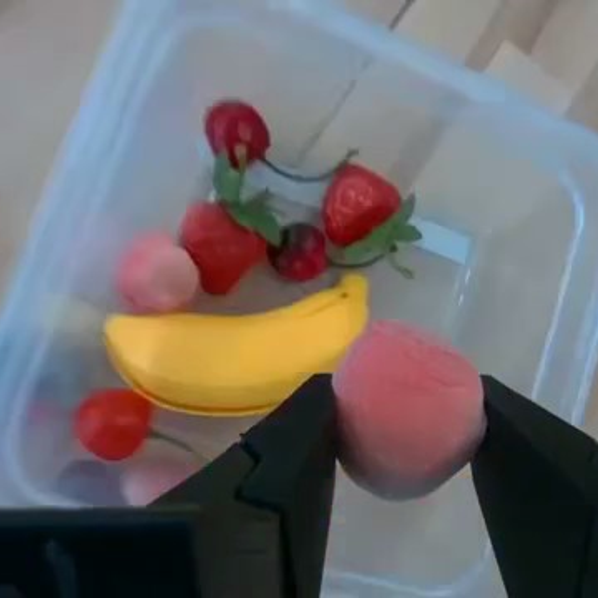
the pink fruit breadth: 26 millimetres
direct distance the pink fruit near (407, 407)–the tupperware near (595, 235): 187 millimetres
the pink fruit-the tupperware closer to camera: The pink fruit
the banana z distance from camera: 163 millimetres
